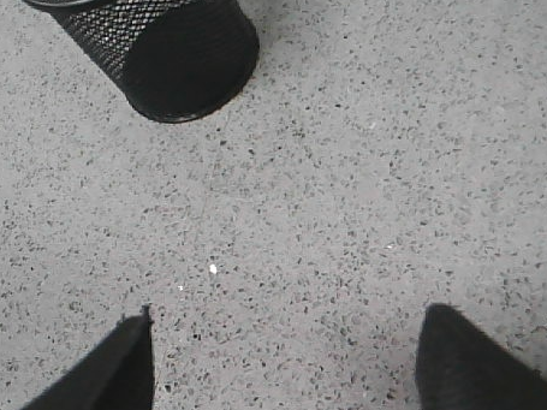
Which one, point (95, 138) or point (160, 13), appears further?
point (95, 138)

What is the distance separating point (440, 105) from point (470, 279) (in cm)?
8.6

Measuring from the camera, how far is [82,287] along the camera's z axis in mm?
296

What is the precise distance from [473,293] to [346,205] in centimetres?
6.8

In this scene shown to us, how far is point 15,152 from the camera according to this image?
0.347 meters

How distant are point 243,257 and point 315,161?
5.8 centimetres

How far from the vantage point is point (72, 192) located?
1.057ft

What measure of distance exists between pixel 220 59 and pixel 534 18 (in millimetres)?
154

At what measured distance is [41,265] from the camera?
0.308 metres

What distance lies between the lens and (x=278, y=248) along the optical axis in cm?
27.2

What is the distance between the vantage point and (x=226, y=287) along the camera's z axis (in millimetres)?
272

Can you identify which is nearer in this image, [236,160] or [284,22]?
[236,160]

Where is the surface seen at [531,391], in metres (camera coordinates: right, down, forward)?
(0.035, 0.025, 0.081)

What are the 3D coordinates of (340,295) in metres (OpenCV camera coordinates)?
(0.029, 0.039, 0.255)

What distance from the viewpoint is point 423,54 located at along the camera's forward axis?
292mm

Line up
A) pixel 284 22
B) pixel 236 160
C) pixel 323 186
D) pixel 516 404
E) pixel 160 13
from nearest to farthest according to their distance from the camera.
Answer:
pixel 516 404 → pixel 160 13 → pixel 323 186 → pixel 236 160 → pixel 284 22

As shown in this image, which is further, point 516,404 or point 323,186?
point 323,186

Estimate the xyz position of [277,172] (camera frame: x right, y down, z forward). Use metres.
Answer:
(0.002, -0.016, 0.289)

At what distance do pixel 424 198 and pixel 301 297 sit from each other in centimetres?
7.0

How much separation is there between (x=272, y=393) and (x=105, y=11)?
0.558 ft

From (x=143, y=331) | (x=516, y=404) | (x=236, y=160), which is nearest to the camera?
(x=516, y=404)

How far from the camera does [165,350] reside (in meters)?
0.269

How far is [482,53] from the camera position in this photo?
0.925 ft
